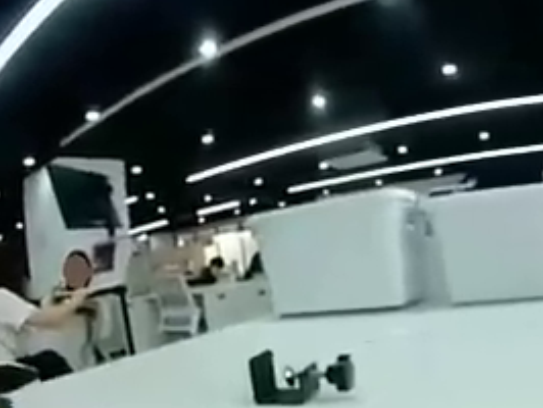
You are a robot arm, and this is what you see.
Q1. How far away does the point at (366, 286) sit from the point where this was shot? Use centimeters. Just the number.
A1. 98

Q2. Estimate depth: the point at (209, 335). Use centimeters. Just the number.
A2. 94

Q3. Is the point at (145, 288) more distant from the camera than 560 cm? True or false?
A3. False

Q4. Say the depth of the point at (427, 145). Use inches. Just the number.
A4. 205

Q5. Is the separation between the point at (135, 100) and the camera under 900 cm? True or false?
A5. True

